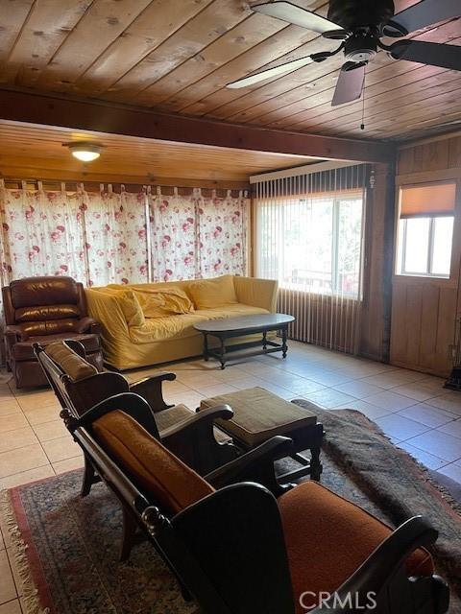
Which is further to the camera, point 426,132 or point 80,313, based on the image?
point 80,313

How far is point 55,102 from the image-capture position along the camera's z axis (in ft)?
8.63

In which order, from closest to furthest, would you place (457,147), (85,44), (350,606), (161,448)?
(350,606), (161,448), (85,44), (457,147)

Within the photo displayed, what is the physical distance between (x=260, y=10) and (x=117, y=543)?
89.7 inches

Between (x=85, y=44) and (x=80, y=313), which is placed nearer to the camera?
(x=85, y=44)

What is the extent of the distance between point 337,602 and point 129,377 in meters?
3.82

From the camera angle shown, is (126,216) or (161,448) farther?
(126,216)

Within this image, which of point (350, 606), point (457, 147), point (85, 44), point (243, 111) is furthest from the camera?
point (457, 147)

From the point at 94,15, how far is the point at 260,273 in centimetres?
505

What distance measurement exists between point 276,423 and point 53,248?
3.92m

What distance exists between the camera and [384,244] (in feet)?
15.6

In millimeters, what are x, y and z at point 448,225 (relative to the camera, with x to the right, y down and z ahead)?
(2102, -781, 4191)

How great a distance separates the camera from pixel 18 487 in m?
2.53

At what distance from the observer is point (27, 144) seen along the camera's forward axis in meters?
4.12

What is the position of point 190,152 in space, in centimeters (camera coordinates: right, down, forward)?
(-42, -165, 464)

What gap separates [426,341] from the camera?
4.47 metres

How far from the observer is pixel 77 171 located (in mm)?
5285

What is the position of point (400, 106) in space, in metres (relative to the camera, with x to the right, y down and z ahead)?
(1.24, -1.47, 3.20)

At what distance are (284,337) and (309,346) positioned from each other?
0.62 m

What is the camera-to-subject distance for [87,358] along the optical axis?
14.1ft

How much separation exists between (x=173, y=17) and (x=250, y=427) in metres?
1.96

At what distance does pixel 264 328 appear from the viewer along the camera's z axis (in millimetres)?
5000

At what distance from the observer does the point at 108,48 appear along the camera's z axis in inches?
81.2
